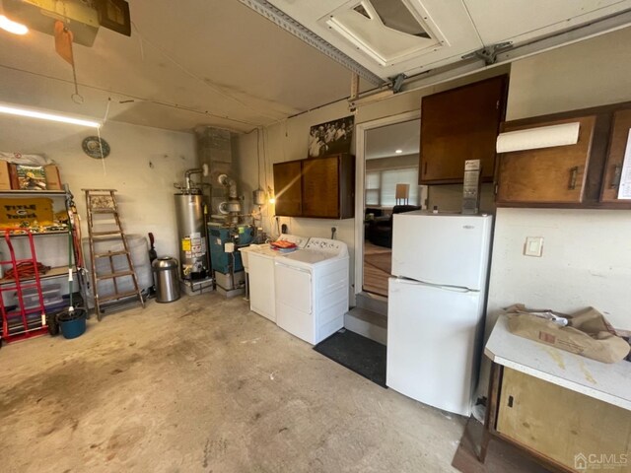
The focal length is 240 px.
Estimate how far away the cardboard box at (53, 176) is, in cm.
311.5
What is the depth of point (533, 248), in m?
1.560
